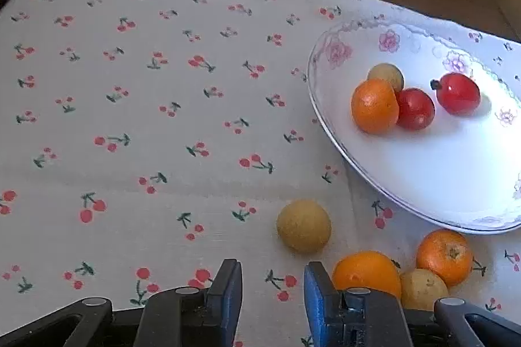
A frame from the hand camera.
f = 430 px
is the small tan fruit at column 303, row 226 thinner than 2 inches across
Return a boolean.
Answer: true
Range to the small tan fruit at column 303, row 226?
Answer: 8.3 inches
